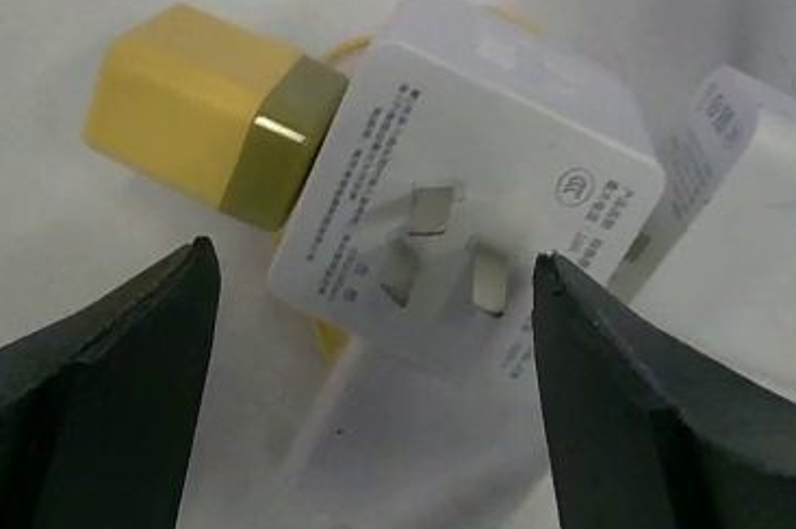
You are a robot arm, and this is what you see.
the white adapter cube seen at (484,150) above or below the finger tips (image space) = above
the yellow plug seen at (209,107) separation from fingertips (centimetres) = 4.4
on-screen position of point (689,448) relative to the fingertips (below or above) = below
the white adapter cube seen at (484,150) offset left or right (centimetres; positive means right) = 2.0
